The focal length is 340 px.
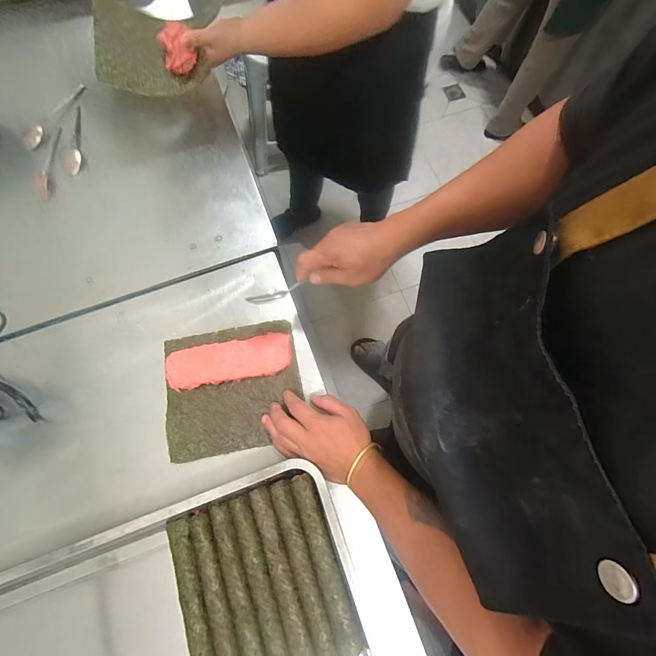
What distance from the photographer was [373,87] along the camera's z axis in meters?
0.775

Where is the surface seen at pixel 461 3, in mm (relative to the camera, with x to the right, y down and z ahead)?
(636, -1543, 1606)

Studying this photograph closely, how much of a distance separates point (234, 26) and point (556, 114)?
0.503 meters

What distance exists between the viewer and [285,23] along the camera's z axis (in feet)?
1.736

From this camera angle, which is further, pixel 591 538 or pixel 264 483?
pixel 264 483

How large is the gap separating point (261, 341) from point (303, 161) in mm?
682

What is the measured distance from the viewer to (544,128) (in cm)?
33.9

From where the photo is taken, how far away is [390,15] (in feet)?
1.668

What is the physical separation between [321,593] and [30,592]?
1.255ft

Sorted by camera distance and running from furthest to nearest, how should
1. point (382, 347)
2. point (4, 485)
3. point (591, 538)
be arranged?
point (382, 347)
point (4, 485)
point (591, 538)

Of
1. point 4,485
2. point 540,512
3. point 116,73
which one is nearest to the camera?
point 540,512

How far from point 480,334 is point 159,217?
57.5 centimetres

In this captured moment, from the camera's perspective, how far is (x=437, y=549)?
12.75 inches

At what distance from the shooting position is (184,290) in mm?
567

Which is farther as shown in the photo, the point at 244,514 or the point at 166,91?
the point at 166,91

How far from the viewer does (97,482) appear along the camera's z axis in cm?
48.8

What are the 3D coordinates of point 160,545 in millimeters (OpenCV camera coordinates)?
(-224, 290, 450)

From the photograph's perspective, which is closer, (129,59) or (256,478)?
(256,478)

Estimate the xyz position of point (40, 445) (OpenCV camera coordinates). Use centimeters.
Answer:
(-43.6, 17.8, 51.1)

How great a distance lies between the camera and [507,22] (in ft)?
4.695

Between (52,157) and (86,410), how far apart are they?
1.559ft

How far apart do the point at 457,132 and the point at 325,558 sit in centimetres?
185.3

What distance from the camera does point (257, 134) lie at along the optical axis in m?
1.454
